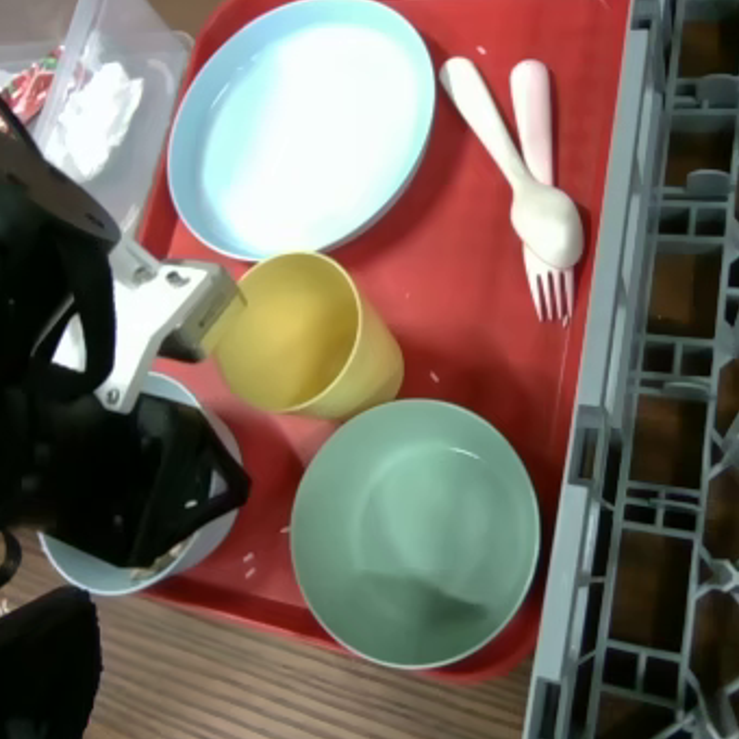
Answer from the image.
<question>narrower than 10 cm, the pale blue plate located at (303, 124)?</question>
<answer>nope</answer>
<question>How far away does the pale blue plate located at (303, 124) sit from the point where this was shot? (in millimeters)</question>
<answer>about 456 mm</answer>
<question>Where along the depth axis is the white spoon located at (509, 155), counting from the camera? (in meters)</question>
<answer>about 0.398 m</answer>
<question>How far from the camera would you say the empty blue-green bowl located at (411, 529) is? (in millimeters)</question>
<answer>about 362 mm</answer>
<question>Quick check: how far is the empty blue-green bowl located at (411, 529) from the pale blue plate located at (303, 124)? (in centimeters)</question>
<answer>about 26.7 cm</answer>
